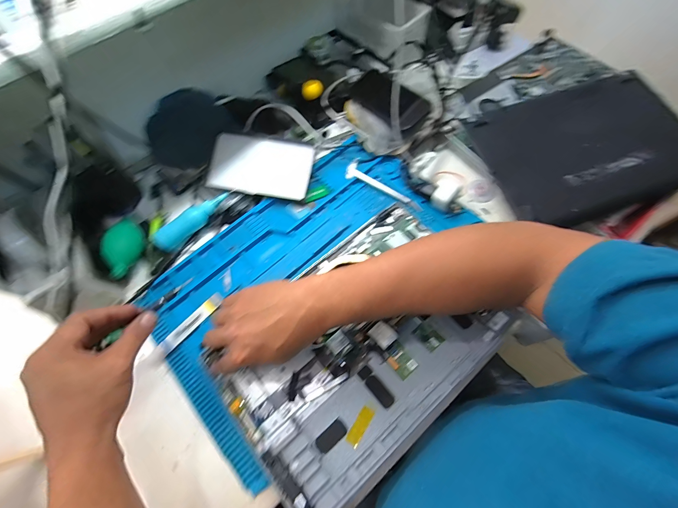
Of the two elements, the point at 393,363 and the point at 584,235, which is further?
the point at 393,363

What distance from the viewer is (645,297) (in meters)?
0.210

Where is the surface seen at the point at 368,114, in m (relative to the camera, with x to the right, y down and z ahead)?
(0.052, -0.245, 0.515)

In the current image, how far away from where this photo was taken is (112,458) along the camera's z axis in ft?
0.860

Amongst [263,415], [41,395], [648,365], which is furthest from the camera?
[263,415]

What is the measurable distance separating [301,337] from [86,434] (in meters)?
0.201

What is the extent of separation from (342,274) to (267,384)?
0.182 meters

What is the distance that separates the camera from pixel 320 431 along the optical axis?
0.344 m

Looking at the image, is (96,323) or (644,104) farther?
(644,104)

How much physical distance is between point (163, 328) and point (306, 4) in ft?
2.180

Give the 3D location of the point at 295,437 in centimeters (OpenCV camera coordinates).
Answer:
(-5.1, 21.5, 34.2)

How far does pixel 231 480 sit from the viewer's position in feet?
1.106

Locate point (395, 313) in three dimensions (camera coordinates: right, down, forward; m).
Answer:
(0.058, 0.061, 0.302)

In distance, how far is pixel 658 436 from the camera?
7.39 inches

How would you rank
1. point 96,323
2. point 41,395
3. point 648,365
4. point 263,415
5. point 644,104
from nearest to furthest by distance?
point 648,365
point 41,395
point 96,323
point 263,415
point 644,104

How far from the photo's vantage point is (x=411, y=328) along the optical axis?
388mm

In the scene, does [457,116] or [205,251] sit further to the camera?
[457,116]

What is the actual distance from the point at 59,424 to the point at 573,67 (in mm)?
914

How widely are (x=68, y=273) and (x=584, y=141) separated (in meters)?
0.764

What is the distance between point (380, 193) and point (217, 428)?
40.7 centimetres

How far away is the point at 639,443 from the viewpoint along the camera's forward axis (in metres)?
0.193

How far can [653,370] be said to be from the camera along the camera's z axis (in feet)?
0.680

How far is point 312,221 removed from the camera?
1.558 ft
